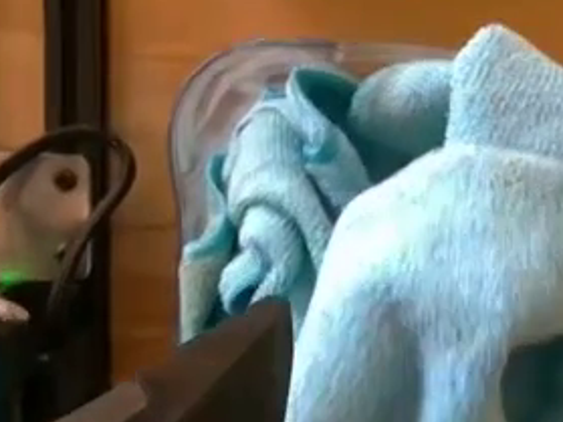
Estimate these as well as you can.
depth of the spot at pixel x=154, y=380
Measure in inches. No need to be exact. 3 in
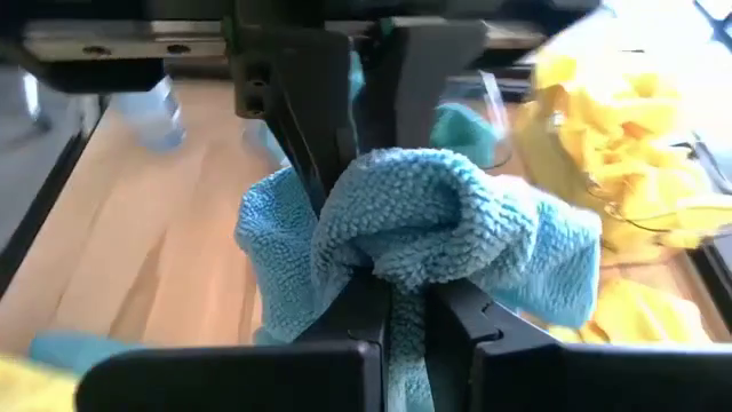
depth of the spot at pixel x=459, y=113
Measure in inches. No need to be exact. 15 in
